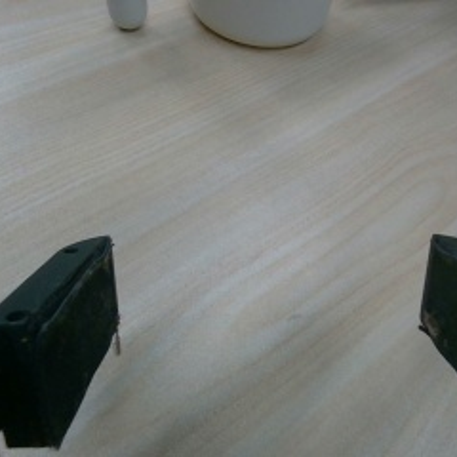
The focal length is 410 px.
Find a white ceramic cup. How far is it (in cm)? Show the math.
Pixel: (259, 23)
Opposite edges: (204, 23), (322, 23)
Size in pixels = 322 - 204 = 118 px
Actual size ~ 5.6 cm
Depth = focal length * actual size / size in pixels = 410 * 5.6 / 118 = 19.5 cm
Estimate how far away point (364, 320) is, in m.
0.13
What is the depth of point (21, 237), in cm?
12.9
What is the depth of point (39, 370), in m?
0.06
